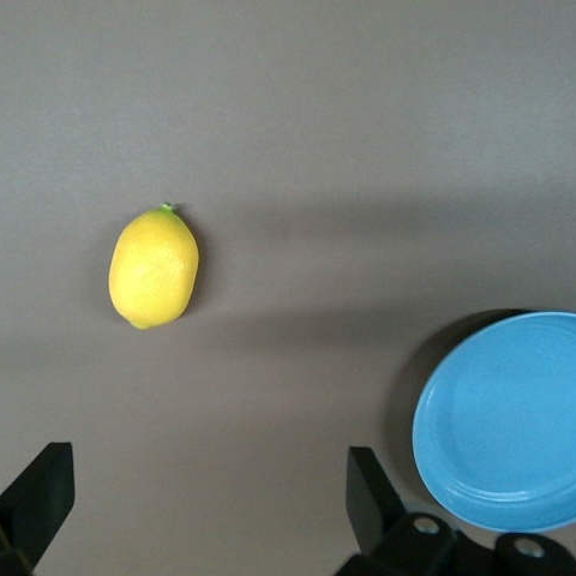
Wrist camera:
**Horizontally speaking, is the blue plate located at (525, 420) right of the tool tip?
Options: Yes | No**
Yes

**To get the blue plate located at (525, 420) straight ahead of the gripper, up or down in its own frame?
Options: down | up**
down

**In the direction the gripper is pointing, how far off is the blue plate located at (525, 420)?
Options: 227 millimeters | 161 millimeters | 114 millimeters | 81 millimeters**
227 millimeters

